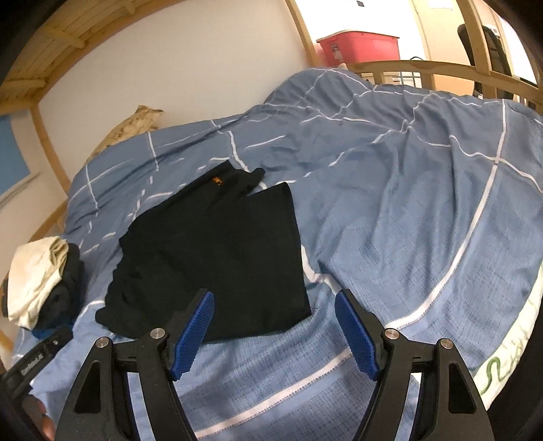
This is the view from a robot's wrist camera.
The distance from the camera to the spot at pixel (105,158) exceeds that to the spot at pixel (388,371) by 0.602 meters.
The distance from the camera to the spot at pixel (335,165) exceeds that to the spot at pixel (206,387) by 0.217 meters.
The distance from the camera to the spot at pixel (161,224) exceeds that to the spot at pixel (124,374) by 0.312 meters.
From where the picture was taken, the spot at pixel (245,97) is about 1.077 meters away.
